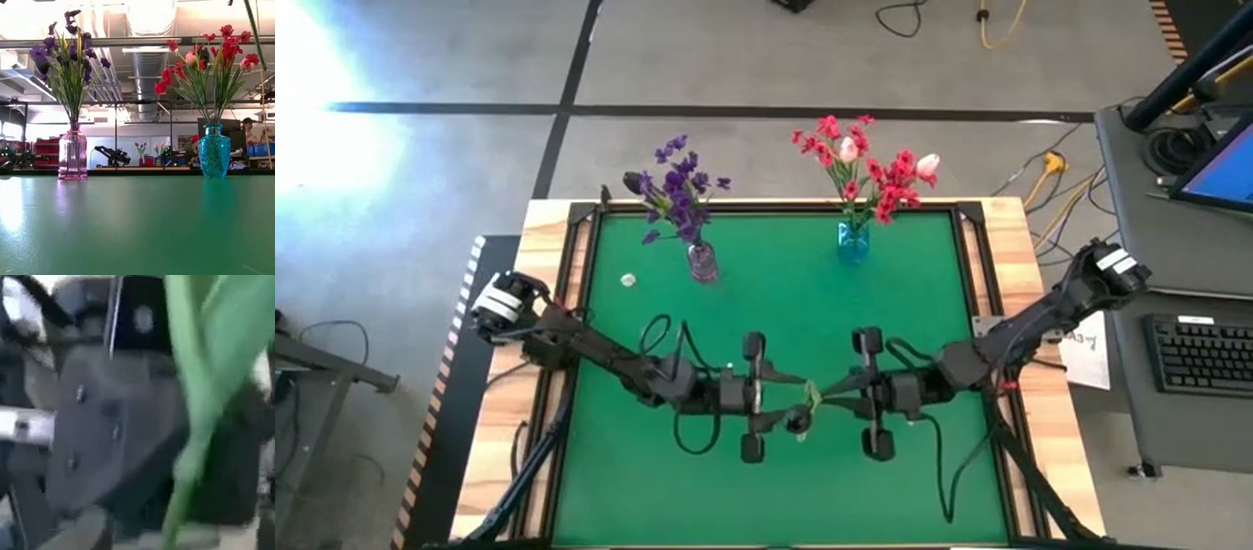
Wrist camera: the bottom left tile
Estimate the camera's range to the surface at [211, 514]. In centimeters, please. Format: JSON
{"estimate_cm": 16.4}

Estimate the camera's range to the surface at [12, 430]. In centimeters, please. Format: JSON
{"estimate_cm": 17.7}

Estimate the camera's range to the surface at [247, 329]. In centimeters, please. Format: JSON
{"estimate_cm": 11.7}

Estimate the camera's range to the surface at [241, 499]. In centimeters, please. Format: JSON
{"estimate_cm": 16.9}

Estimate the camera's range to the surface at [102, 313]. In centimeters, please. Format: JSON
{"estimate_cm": 27.1}

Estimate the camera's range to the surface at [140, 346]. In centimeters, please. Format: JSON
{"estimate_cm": 21.4}

